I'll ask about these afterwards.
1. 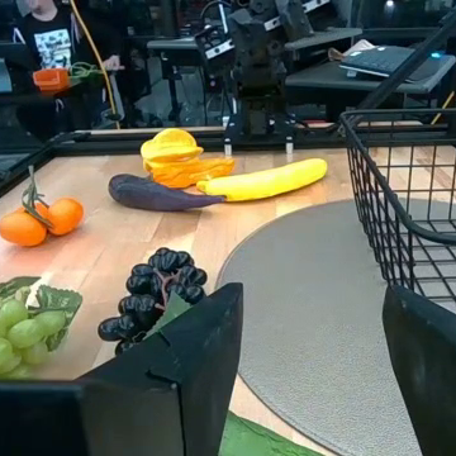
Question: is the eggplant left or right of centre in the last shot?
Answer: Left

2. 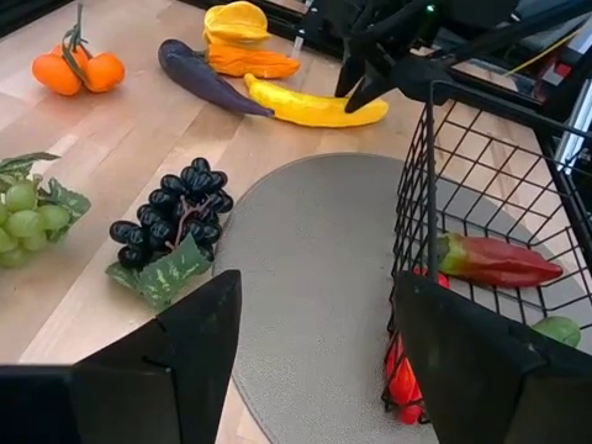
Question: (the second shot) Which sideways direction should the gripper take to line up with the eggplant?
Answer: Left

